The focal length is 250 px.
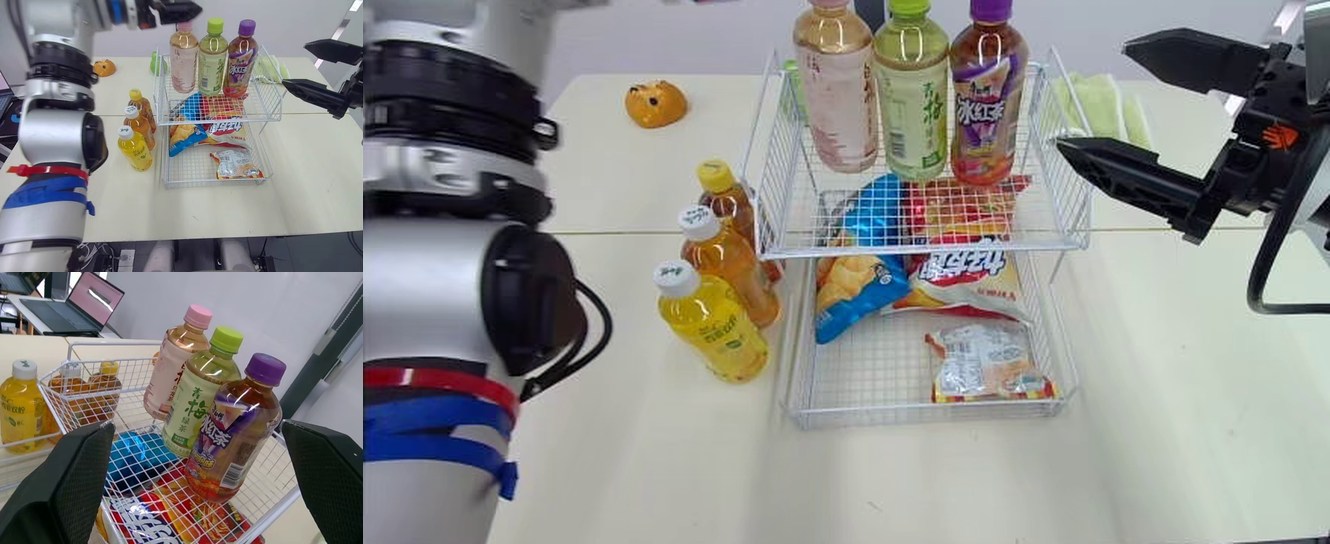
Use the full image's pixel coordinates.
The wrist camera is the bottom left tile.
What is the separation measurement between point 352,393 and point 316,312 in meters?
0.248

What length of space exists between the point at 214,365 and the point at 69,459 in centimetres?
19.4

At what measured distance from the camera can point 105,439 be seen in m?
0.090

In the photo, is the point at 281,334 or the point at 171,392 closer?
the point at 171,392

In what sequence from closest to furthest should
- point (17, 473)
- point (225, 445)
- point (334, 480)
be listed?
point (334, 480)
point (225, 445)
point (17, 473)

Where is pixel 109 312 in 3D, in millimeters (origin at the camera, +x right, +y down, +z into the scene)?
(-337, -449, 1143)

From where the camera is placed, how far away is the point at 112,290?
1145 mm

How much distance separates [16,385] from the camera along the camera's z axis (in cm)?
33.0

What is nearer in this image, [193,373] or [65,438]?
[65,438]

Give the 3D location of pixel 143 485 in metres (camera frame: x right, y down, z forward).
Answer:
(-0.053, 0.107, 0.345)

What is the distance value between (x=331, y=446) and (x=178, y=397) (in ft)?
0.648

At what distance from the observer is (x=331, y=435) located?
0.252ft

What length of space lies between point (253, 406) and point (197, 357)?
82mm

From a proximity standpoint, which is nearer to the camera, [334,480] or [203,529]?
[334,480]

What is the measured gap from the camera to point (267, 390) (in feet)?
0.675

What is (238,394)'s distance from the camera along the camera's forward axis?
0.207 metres

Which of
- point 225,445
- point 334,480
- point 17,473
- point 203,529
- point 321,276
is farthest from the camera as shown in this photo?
point 321,276

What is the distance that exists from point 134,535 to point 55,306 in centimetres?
125.1

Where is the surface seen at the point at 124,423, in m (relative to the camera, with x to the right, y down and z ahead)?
(-0.120, 0.033, 0.516)

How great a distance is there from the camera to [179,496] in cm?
32.6

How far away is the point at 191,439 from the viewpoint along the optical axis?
27.4 cm

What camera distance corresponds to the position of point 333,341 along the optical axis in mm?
665
